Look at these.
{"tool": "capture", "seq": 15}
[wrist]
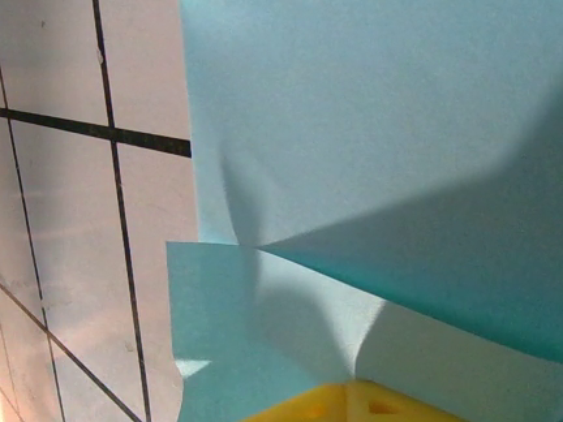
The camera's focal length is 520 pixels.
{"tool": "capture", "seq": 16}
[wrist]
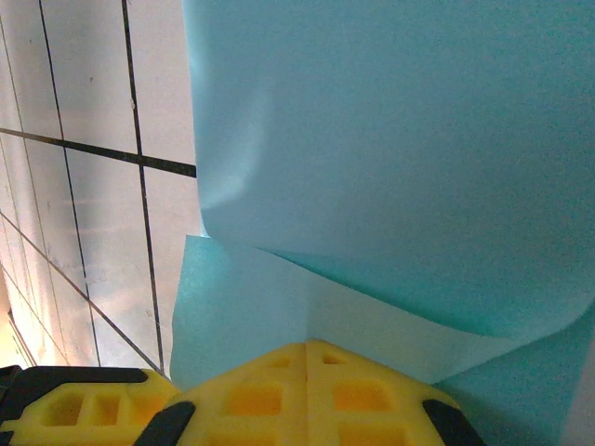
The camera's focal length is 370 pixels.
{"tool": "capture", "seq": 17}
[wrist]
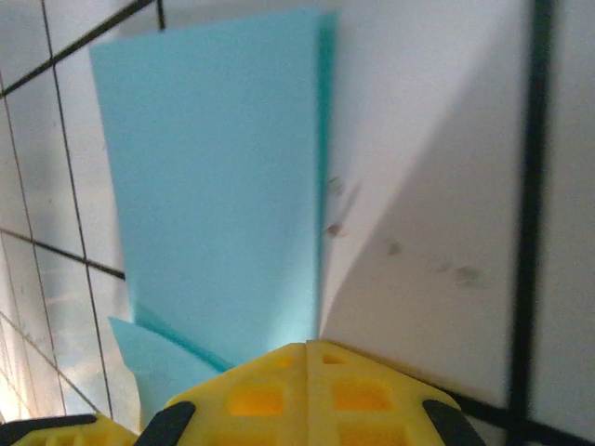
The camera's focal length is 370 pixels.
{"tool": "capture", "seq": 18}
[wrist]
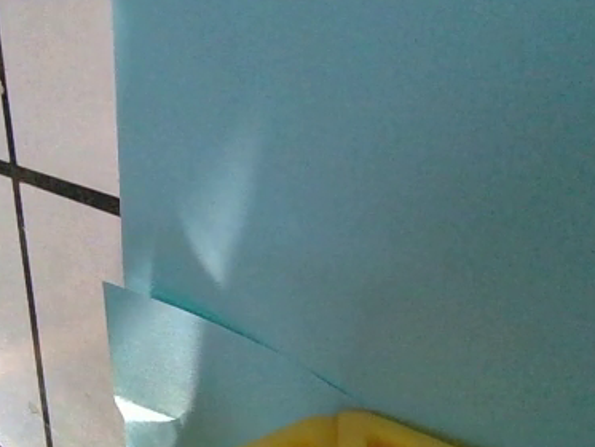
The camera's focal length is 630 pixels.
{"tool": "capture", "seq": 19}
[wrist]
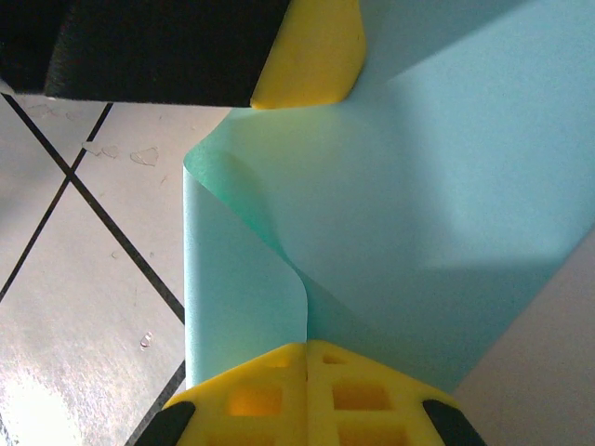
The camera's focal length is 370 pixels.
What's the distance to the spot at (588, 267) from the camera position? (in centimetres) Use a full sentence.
The spot at (588, 267) has a depth from the camera of 7.3 cm.

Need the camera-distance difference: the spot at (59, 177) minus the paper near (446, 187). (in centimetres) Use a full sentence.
How much farther the spot at (59, 177) is than the paper near (446, 187) from the camera: 7.3 cm.

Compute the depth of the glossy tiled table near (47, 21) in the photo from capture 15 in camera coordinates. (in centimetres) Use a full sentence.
Looking through the camera, the glossy tiled table near (47, 21) in the photo from capture 15 is about 16.9 cm away.

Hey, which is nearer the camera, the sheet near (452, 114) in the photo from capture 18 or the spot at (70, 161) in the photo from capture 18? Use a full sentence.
Checking the sheet near (452, 114) in the photo from capture 18 against the spot at (70, 161) in the photo from capture 18, the one with less depth is the sheet near (452, 114) in the photo from capture 18.

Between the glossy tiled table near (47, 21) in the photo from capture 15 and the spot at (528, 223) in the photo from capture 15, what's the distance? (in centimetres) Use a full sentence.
The glossy tiled table near (47, 21) in the photo from capture 15 and the spot at (528, 223) in the photo from capture 15 sit about 16.1 cm from each other.

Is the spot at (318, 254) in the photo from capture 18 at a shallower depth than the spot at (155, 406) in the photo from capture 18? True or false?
True.

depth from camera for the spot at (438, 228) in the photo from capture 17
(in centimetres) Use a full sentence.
The spot at (438, 228) in the photo from capture 17 lies at roughly 6.7 cm from the camera.

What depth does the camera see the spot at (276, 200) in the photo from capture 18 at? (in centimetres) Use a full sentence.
Measured from the camera, the spot at (276, 200) in the photo from capture 18 is 9.4 cm away.

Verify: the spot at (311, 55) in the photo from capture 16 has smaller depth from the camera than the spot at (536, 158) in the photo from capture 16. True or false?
False.

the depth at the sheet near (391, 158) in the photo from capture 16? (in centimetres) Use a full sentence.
As far as I can tell, the sheet near (391, 158) in the photo from capture 16 is 6.8 cm from the camera.

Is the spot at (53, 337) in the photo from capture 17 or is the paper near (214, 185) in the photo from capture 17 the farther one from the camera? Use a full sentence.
Of the spot at (53, 337) in the photo from capture 17 and the paper near (214, 185) in the photo from capture 17, the camera is farther from the spot at (53, 337) in the photo from capture 17.

